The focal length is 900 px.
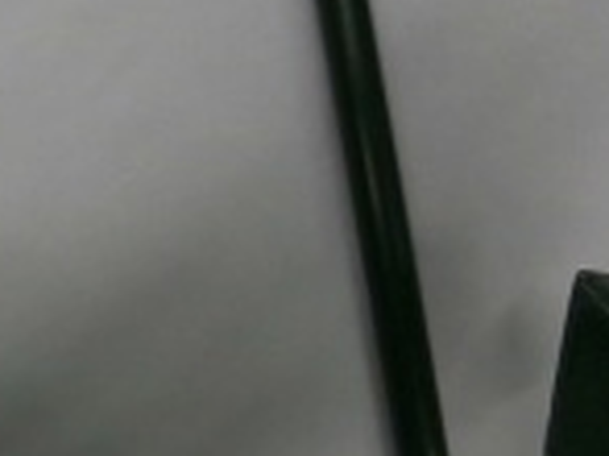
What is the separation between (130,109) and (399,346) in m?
0.042

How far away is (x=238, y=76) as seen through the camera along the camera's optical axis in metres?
0.105

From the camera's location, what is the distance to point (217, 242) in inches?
4.17

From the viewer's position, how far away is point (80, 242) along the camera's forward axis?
10.2cm

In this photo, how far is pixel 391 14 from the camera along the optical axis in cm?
10.9

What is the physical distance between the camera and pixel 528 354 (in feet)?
0.381

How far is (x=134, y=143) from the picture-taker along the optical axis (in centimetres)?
10.3

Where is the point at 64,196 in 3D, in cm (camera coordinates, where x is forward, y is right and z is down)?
(10.1, -2.8, -0.4)

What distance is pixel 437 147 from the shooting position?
0.365ft

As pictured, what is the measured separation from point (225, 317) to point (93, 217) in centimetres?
2.0

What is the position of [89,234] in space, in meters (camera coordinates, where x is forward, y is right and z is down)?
(0.102, -0.025, 0.001)

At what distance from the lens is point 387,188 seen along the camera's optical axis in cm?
10.8

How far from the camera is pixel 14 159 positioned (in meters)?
0.099

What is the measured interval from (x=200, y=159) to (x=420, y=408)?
3.9 centimetres

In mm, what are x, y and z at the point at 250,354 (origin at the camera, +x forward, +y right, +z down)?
(108, -7, 15)

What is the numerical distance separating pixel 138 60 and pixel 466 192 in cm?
4.1

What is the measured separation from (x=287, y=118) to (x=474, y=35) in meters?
0.023
